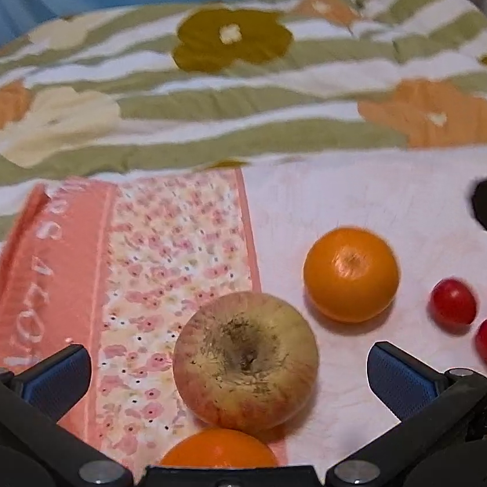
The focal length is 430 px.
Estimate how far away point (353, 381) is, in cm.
23.7
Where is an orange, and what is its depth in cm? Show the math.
Pixel: (350, 275)
Edges: (351, 227), (351, 325)
Size in pixels = 325 − 227 = 98 px
True size ≈ 5.9 cm
Depth = focal length × true size / size in pixels = 430 × 5.9 / 98 = 25.9 cm
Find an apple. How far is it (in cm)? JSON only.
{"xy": [246, 361], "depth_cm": 19.4}
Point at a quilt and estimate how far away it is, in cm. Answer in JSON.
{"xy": [237, 78], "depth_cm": 79.1}
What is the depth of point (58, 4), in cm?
120.9
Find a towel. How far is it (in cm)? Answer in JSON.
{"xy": [133, 264], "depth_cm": 30.9}
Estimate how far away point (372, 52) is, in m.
0.776
